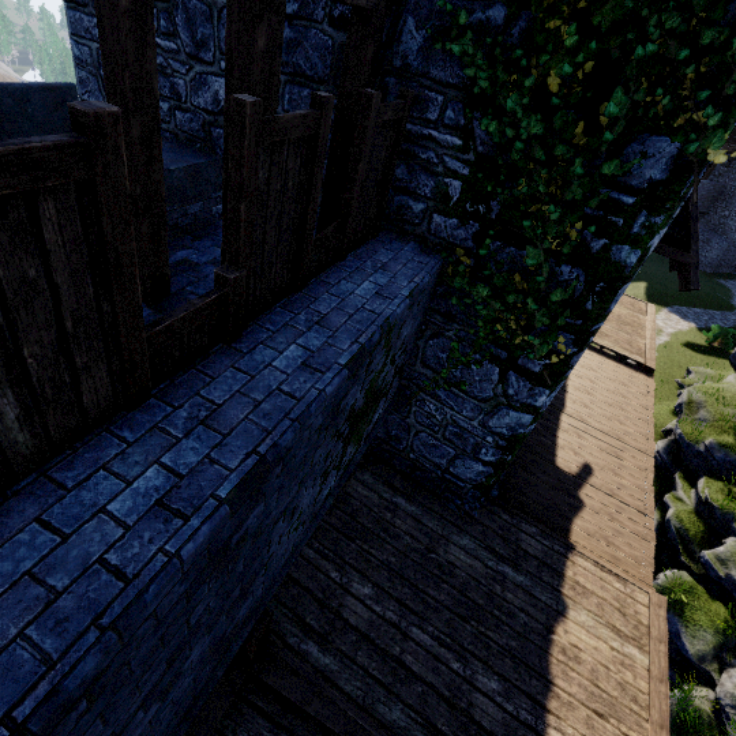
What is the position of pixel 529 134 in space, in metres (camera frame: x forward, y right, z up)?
(4.61, 1.69, 2.46)

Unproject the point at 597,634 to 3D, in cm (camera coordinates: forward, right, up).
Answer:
(650, 331, -385)

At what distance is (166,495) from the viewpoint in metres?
2.35

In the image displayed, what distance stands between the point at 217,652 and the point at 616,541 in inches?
284

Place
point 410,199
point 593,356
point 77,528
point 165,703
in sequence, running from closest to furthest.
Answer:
1. point 77,528
2. point 165,703
3. point 410,199
4. point 593,356

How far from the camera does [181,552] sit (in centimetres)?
217

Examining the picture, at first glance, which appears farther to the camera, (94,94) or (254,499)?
(94,94)

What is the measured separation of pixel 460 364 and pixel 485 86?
3485mm

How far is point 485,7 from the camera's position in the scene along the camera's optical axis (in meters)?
4.41

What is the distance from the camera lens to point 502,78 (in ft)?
14.8

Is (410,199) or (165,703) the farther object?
(410,199)

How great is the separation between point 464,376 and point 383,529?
273 centimetres

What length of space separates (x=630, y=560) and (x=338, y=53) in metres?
9.04

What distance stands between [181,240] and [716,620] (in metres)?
15.5

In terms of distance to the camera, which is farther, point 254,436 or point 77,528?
point 254,436

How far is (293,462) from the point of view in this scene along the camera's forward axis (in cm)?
326

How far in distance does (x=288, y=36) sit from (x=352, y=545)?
279 inches

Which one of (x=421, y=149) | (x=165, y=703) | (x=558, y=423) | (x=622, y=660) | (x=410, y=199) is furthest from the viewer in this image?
(x=558, y=423)

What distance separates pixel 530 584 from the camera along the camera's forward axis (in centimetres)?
686

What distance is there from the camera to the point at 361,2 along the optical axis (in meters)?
4.04

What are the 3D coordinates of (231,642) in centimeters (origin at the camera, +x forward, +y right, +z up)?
(397, -125, -250)

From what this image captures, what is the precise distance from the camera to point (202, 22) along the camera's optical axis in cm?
595

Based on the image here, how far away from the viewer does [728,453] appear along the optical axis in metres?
15.0
